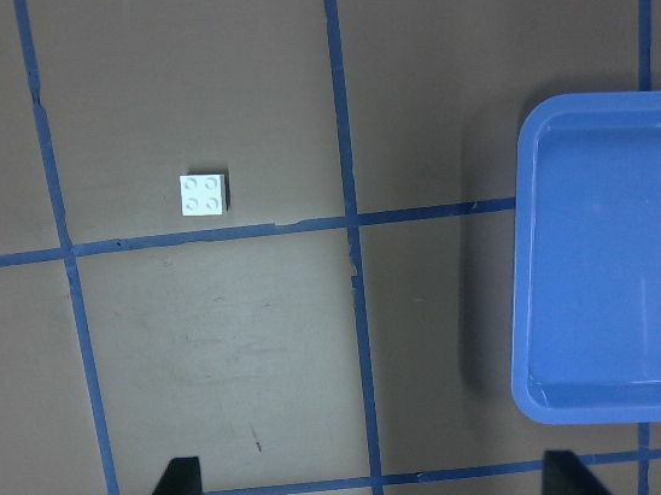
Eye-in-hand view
<question>Can you tell how far point [208, 89] is from the camera (cm)? Format: JSON</question>
<answer>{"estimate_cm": 44.8}</answer>
<question>What's the depth to point [357, 21] (cm)? Format: JSON</question>
<answer>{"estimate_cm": 44.0}</answer>
<question>Distance of point [631, 47] from the lens (cm)? Format: JSON</question>
<answer>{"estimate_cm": 44.3}</answer>
<question>Estimate how far from the lens point [536, 396] is. Give it in cm. Format: JSON</question>
<answer>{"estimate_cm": 46.0}</answer>
<question>Estimate the distance between the camera and point [199, 426]. Give it in cm. Format: JSON</question>
<answer>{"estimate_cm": 49.3}</answer>
<question>distance from camera to point [504, 405] (cm)? Format: JSON</question>
<answer>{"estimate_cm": 49.0}</answer>
<question>Find the real distance, not the image one, between point [499, 86] and point [357, 21]. Give it in cm. Format: JSON</question>
<answer>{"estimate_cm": 12.3}</answer>
<question>Would you say point [499, 86] lies more than 20 cm from where the camera is? Format: JSON</question>
<answer>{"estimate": true}</answer>
